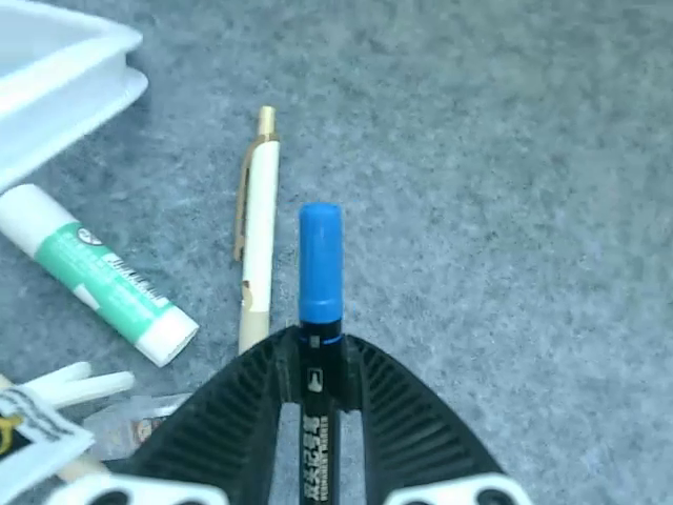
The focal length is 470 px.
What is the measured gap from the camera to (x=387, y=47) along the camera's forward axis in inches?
7.53

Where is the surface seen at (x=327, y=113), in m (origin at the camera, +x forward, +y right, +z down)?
(0.190, -0.009, -0.056)

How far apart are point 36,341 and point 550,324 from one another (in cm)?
20.3

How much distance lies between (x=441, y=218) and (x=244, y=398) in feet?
0.39

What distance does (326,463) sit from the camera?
0.12m

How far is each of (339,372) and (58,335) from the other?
0.427 ft

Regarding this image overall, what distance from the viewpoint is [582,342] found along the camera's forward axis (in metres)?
0.19

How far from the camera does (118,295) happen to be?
16.9 cm

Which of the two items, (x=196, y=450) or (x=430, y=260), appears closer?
(x=196, y=450)

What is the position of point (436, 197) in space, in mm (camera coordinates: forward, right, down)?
(191, 35, -22)

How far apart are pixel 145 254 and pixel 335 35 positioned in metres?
0.12

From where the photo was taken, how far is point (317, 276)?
11.2cm

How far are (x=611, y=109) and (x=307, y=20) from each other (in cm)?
12.8

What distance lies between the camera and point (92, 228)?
186 millimetres

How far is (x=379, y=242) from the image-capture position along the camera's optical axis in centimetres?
19.0

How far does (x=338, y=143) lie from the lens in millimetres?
190

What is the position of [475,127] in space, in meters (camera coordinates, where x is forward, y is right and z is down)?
(0.192, 0.051, -0.051)

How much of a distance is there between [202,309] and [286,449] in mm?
64

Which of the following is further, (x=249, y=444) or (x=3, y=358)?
(x=3, y=358)

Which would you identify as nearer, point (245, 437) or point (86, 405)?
point (245, 437)

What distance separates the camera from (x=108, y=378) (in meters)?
0.17
